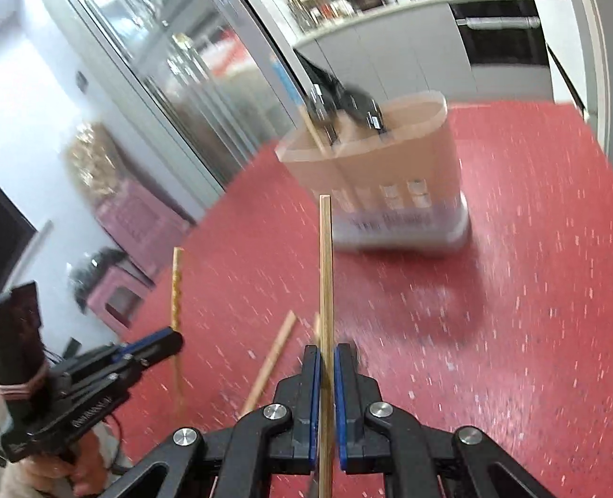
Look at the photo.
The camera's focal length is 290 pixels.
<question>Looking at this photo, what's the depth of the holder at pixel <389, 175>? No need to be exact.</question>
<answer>9 inches</answer>
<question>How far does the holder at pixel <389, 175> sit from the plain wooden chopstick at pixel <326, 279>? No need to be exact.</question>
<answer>5 inches</answer>
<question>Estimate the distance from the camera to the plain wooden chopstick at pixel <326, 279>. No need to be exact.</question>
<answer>6 inches</answer>
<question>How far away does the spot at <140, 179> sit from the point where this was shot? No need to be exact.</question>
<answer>56 inches</answer>
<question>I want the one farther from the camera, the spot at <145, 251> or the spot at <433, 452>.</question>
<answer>the spot at <145, 251></answer>
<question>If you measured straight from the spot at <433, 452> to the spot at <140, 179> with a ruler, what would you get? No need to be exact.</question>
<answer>68 inches</answer>
